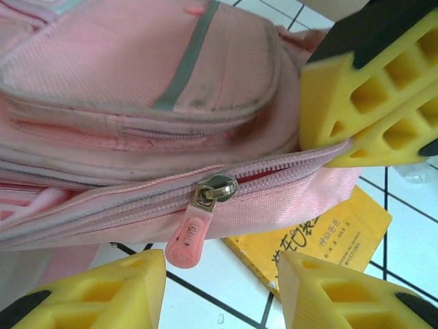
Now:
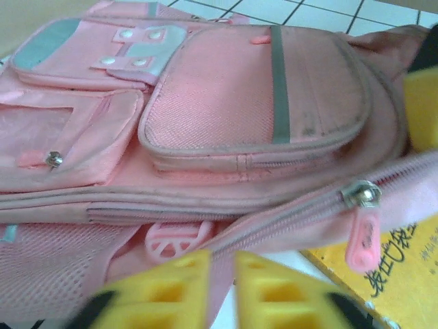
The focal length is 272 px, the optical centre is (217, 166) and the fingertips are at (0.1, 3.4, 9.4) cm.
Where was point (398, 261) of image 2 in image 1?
[301, 246]
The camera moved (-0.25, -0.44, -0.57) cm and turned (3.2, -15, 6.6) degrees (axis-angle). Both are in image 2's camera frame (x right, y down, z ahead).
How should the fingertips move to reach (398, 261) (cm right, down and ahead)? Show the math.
Same point in image 1: (301, 246)
Lens distortion: small
Corrected for the turn = (301, 246) rotated by (-3.2, 15, -6.6) degrees = (402, 259)
Disparity in x = 402 − 398 = 4 px, too small to triangulate
Estimated depth ≈ 20.2 cm
Right of the camera ≈ 13.6 cm
Down from the camera ≈ 7.2 cm
Offset = (right, down, depth) − fingertips = (13.6, 7.2, 20.2) − (0.1, 3.4, 9.4) = (13.5, 3.8, 10.8) cm
Between the fingers? no
